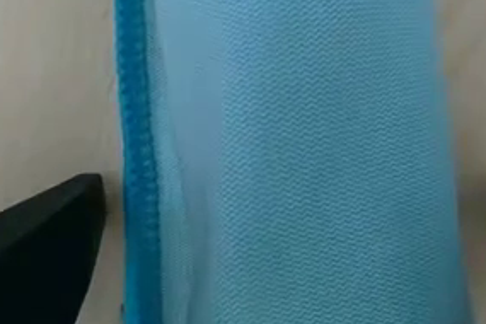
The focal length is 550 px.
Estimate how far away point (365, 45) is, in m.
0.097
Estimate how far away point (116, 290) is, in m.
0.107
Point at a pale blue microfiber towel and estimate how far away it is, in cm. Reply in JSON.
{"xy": [300, 316], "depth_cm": 9.7}
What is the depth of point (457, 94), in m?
0.100
